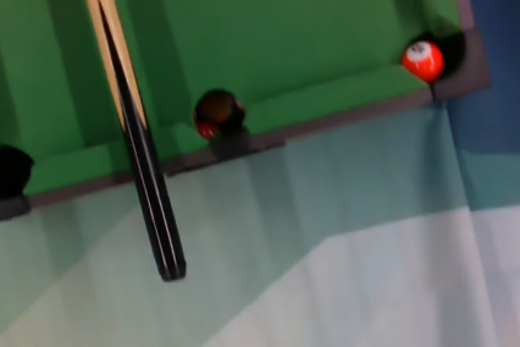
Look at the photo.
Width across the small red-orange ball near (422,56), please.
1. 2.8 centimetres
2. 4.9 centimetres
1. 2.8 centimetres
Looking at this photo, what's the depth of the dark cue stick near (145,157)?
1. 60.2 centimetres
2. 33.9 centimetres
2. 33.9 centimetres
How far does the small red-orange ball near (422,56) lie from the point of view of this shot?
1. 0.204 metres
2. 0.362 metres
2. 0.362 metres
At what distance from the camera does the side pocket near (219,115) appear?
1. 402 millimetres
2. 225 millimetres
1. 402 millimetres
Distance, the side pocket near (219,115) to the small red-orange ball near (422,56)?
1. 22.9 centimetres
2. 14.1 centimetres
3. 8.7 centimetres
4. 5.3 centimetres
2. 14.1 centimetres
